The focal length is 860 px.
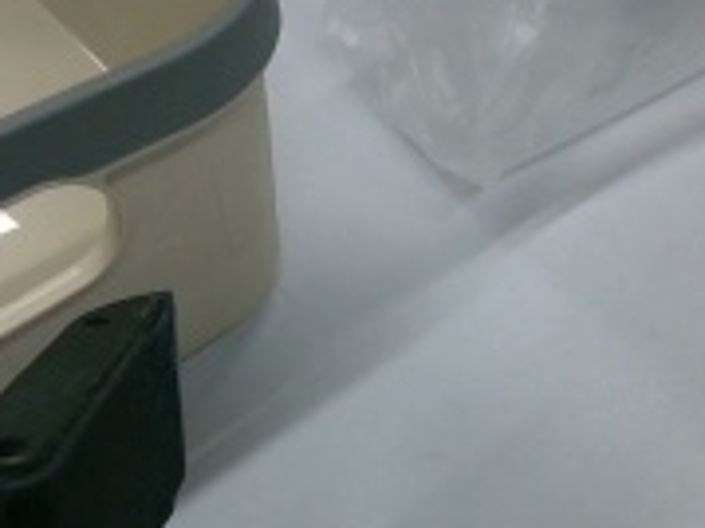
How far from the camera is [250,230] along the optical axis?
19.8cm

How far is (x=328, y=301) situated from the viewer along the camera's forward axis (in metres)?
0.225

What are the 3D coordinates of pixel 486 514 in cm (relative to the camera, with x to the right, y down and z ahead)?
(3.0, 5.5, 18.5)

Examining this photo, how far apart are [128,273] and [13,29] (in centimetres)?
17.1

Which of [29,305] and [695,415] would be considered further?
[695,415]

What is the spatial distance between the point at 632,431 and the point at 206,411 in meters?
0.101

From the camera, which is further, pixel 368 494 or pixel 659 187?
pixel 659 187

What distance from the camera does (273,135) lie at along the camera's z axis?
0.878 feet

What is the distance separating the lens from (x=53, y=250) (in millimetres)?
238

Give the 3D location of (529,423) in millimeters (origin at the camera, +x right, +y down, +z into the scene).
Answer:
(42, 38, 198)

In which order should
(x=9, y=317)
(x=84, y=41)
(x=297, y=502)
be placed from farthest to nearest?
1. (x=84, y=41)
2. (x=297, y=502)
3. (x=9, y=317)

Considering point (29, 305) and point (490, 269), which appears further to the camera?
point (490, 269)

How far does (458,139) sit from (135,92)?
0.362 feet

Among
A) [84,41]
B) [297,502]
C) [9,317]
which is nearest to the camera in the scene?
[9,317]

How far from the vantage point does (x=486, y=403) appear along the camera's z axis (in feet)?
0.663

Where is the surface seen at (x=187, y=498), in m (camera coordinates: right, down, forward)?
(-0.037, 0.053, 0.193)

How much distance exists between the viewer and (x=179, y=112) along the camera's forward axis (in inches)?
6.15

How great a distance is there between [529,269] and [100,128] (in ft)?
0.401

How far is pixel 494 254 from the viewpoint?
232 millimetres

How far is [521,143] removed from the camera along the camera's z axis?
234 mm

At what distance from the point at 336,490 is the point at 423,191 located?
9.5cm

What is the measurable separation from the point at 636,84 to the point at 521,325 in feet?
0.272

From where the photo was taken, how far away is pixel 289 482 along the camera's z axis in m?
0.193
